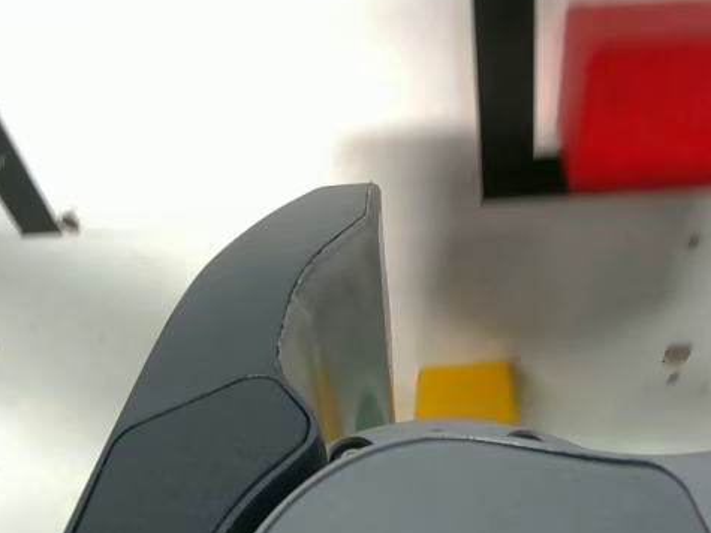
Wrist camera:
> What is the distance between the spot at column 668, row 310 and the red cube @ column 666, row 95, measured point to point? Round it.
11 cm
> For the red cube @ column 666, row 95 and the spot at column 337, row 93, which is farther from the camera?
the spot at column 337, row 93
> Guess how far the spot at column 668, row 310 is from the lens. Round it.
22 cm
